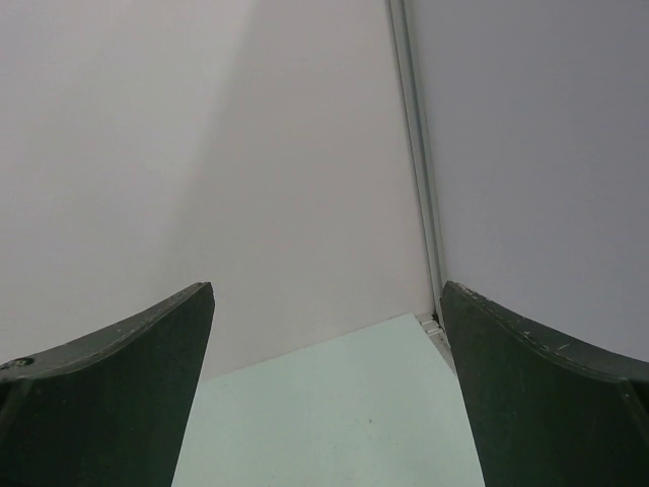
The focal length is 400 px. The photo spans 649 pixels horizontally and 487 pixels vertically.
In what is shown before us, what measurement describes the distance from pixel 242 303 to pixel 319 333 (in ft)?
0.60

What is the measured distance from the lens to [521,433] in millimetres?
88

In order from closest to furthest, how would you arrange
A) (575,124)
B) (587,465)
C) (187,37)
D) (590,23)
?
(587,465), (590,23), (575,124), (187,37)

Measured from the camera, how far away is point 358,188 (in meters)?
0.75

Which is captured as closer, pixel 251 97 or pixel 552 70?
pixel 552 70

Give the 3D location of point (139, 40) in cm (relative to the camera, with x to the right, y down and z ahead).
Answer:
(-28.2, -30.6, 58.3)

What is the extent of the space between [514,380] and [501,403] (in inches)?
0.42

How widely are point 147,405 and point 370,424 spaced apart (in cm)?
61.6

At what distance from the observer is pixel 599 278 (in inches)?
15.86

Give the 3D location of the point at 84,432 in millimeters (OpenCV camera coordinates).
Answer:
(-46, 35, 73)

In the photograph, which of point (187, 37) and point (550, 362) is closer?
point (550, 362)

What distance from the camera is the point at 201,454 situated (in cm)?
67.4

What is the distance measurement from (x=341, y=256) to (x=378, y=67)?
354mm

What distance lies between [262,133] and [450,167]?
322 mm

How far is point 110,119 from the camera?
0.62 meters

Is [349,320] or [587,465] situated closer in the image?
[587,465]

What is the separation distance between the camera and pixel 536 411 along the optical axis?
8.2 centimetres

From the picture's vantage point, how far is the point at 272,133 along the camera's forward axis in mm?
677

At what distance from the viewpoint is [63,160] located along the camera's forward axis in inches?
24.73

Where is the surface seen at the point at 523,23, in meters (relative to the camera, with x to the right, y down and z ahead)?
(0.202, -0.231, 0.407)

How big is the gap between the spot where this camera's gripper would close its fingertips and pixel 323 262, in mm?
649

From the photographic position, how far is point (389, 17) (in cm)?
63.7

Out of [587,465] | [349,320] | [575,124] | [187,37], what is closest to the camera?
[587,465]

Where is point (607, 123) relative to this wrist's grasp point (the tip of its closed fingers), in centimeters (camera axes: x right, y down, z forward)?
(24.6, -12.5, 19.5)

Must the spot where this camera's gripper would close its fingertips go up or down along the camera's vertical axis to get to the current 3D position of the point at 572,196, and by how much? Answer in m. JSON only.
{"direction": "up", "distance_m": 0.069}

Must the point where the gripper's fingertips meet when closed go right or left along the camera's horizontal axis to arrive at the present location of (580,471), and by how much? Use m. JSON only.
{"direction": "right", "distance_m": 0.047}

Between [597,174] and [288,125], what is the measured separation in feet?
1.53
